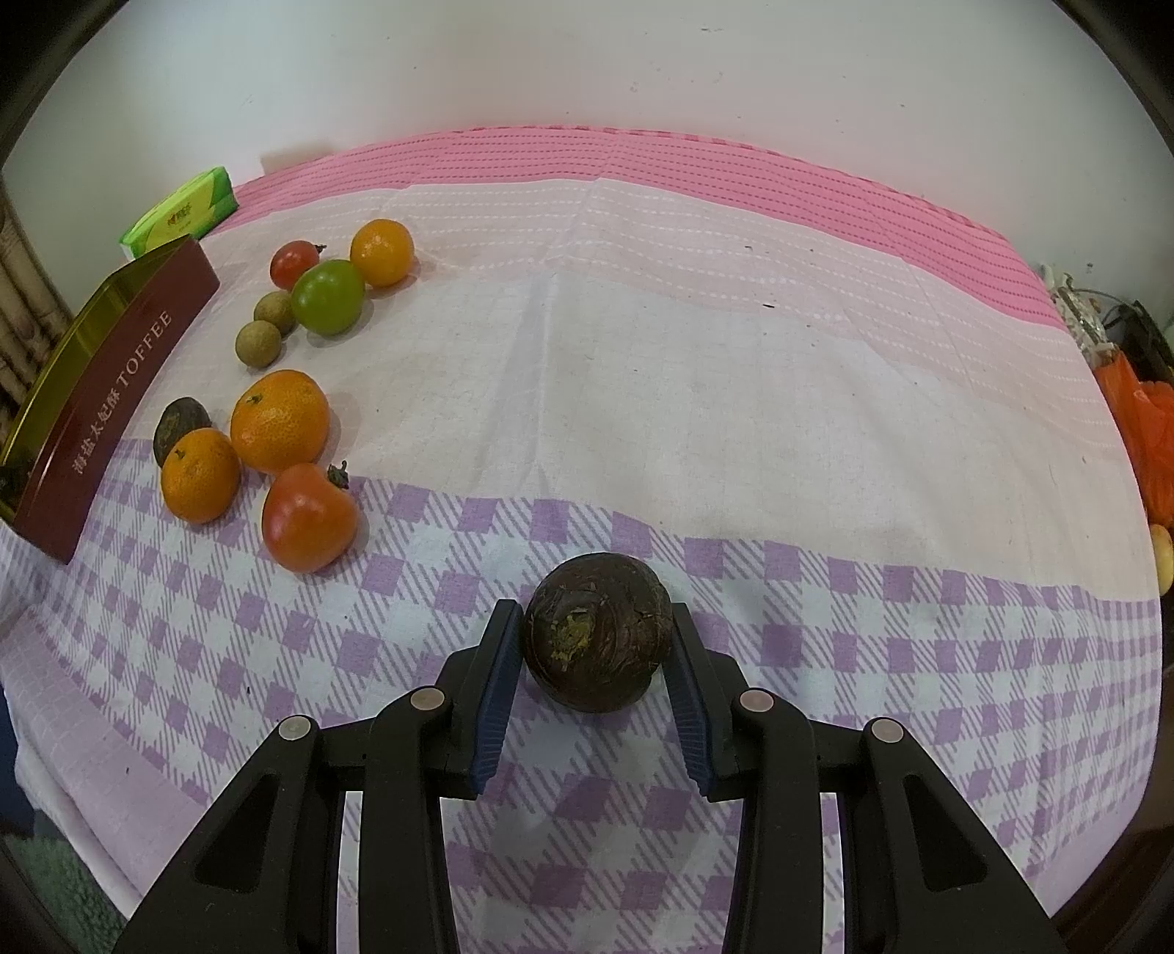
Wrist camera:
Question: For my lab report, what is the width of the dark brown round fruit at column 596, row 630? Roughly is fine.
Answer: about 4 cm

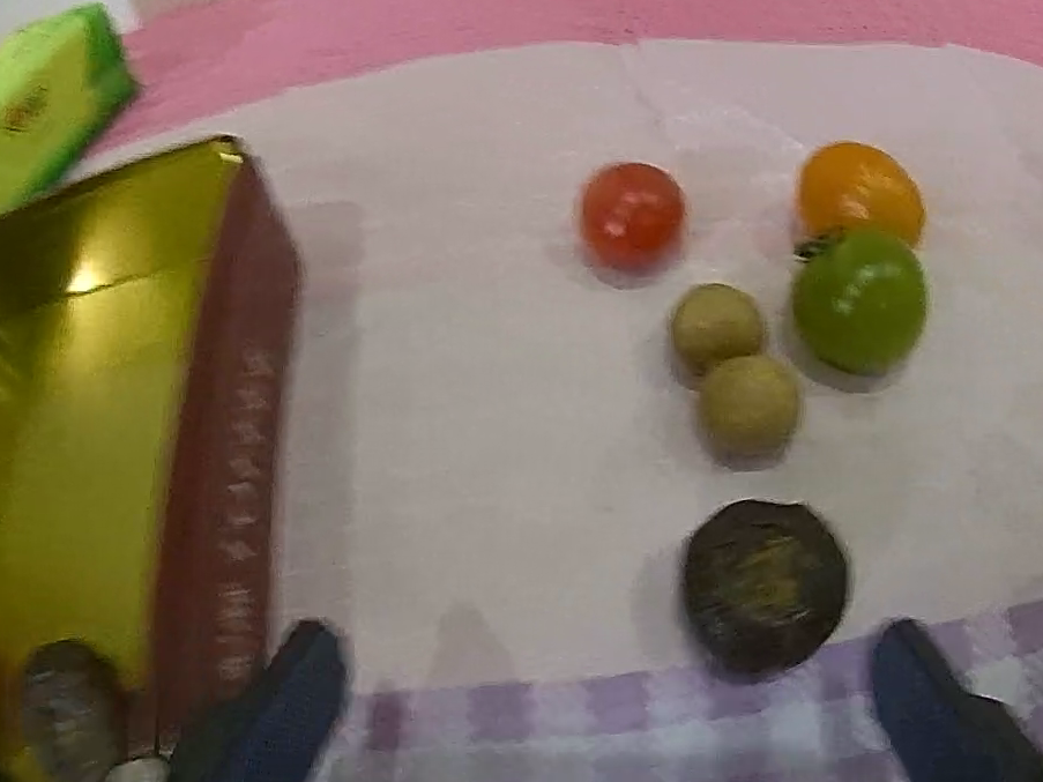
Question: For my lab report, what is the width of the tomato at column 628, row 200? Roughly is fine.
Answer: about 3 cm

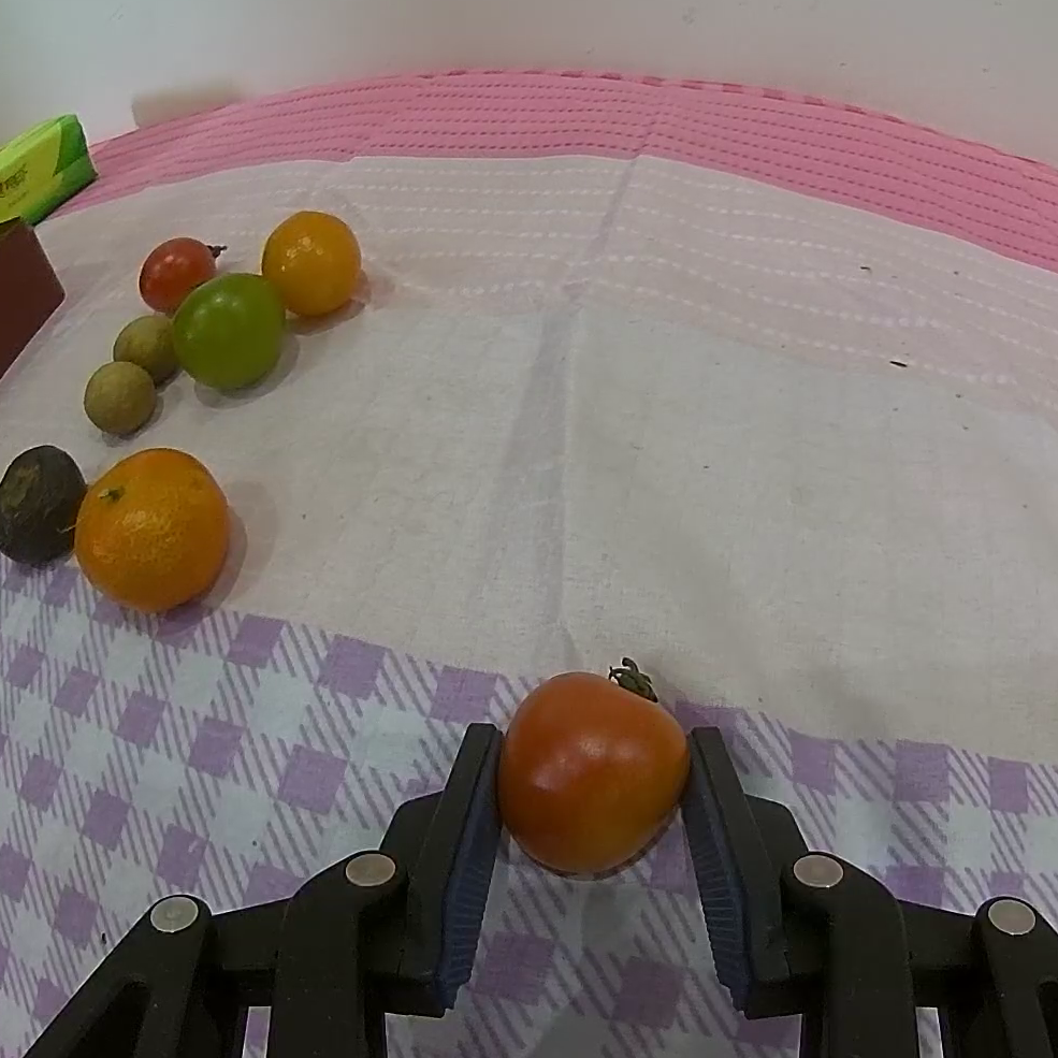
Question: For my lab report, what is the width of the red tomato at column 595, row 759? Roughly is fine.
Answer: about 3 cm

